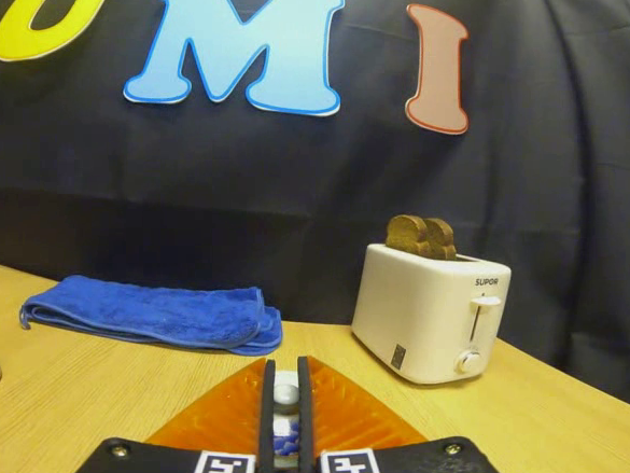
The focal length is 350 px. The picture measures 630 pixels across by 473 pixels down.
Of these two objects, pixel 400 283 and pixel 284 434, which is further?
pixel 400 283

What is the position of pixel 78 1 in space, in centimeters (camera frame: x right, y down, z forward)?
(-43.2, -49.1, 37.8)

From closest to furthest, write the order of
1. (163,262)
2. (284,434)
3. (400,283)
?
1. (284,434)
2. (400,283)
3. (163,262)

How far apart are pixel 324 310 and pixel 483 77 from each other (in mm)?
616

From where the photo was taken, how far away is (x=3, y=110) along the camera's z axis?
0.384 metres

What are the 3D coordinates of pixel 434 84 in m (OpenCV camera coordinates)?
(0.233, -0.317, 0.564)

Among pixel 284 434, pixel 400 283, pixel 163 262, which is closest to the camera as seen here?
pixel 284 434

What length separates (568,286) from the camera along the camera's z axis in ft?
1.760

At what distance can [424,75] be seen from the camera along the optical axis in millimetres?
556

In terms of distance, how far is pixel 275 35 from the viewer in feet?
1.581

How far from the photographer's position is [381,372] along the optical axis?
0.396 metres

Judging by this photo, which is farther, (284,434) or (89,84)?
(89,84)

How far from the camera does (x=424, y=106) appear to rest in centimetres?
56.4

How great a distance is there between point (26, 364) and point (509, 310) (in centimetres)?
77.0

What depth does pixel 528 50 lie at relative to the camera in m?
0.577

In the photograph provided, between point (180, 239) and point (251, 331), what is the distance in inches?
8.05

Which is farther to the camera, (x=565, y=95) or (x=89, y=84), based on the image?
(x=565, y=95)

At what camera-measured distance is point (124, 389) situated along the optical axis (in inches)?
10.28

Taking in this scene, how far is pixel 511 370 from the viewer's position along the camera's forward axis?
0.397 meters

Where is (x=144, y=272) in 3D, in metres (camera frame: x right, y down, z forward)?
(-0.273, 0.070, 0.507)

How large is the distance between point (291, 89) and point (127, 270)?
16.84 inches

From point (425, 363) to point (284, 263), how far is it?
28.5cm

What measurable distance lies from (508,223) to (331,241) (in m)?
0.368
